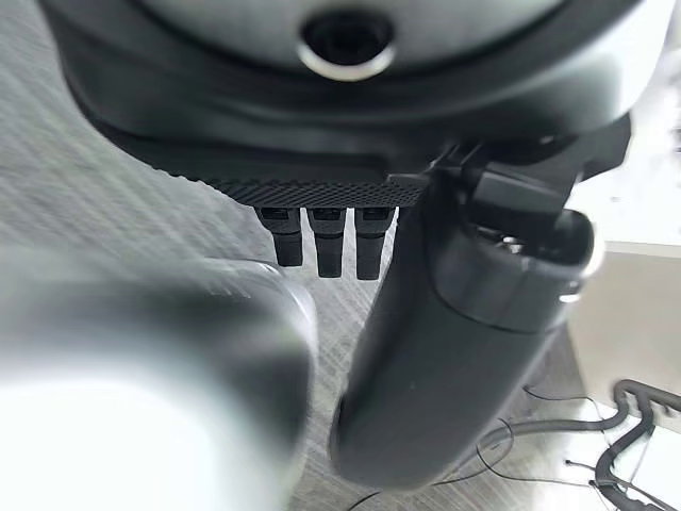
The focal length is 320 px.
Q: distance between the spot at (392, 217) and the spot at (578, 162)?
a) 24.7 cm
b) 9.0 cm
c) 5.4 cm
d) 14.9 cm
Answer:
b)
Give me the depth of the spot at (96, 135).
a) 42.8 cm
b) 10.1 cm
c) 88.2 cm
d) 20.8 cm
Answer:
a)
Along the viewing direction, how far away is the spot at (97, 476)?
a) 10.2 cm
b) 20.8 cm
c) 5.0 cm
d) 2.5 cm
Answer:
a)
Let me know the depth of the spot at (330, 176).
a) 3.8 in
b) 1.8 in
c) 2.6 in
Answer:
c)
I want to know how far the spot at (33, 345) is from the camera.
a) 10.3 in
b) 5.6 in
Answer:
b)
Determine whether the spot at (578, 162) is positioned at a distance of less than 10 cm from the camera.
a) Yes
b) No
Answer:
a)
